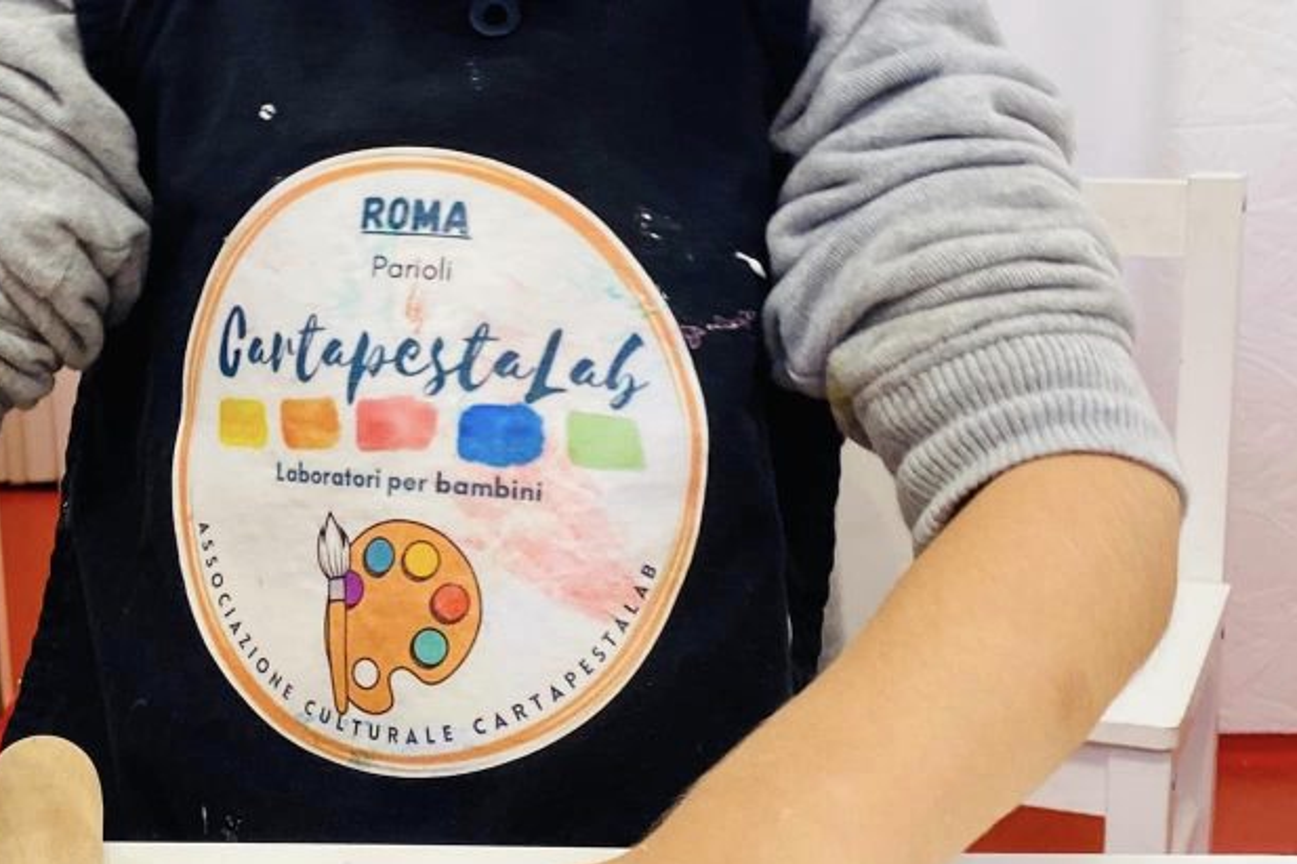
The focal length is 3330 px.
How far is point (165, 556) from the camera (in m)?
1.05
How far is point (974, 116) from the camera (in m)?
0.96
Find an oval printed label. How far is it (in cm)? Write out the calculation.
Position in the image: (434, 463)
Opposite edges: (429, 154), (438, 774)
Apparent size = sqrt((438 - 429)**2 + (774 - 154)**2) = 620 px
Actual size ~ 18.8 cm
Distance = focal length * actual size / apparent size = 3330 * 18.8 / 620 = 101.0 cm
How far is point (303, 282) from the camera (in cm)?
101.6
